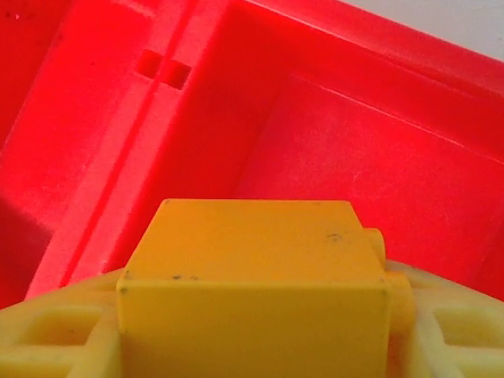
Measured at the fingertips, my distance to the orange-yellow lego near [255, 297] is 3.6 centimetres.
